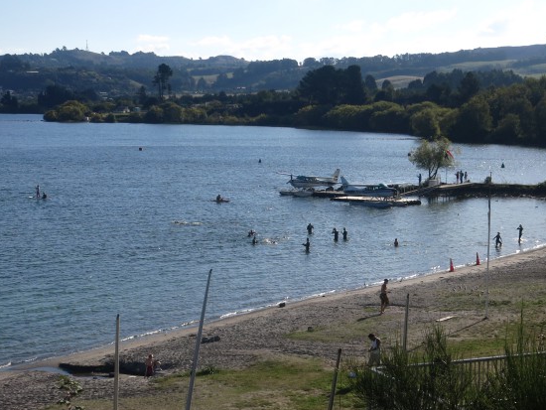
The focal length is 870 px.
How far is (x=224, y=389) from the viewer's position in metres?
22.9

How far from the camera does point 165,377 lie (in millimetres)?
25532

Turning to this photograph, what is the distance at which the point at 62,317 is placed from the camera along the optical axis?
3731 centimetres

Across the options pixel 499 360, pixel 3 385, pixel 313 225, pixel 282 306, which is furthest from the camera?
pixel 313 225

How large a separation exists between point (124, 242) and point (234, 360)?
33.9 m

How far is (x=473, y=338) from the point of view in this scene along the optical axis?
26.3m

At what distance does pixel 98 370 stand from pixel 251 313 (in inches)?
415

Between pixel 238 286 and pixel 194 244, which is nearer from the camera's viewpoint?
pixel 238 286

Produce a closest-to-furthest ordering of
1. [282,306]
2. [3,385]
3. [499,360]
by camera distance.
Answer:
[499,360] < [3,385] < [282,306]

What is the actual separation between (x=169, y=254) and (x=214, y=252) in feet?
9.26

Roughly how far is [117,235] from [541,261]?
3028 cm

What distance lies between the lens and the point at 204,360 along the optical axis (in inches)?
1059

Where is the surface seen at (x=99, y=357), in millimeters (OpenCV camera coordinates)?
(-5755, 5117, 29601)

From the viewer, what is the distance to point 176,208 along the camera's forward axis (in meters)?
80.0

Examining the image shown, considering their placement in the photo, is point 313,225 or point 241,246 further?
point 313,225

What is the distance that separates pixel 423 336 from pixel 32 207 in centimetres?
5879

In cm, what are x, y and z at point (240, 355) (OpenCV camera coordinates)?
(-101, 472, 2732)

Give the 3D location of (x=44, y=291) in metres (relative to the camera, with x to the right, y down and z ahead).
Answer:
(-10.88, 4.16, 42.84)

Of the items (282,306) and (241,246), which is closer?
(282,306)

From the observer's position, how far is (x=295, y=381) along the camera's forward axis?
23.2 metres

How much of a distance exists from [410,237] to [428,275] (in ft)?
58.3

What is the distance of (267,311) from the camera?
122 feet

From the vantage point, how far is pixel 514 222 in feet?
229
